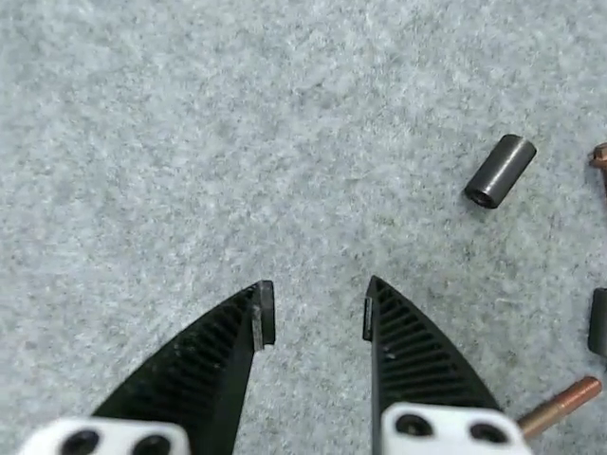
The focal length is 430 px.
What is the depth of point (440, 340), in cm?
10.1
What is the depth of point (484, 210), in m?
0.20
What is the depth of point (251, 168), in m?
0.18
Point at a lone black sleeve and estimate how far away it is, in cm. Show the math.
Location: (499, 170)
Edges: (485, 160), (515, 181)
Apparent span = √((515 - 485)² + (181 - 160)²) = 37 px
True span ≈ 1.6 cm
Distance from the camera = focal length × true span / apparent span = 430 × 1.6 / 37 = 18.6 cm
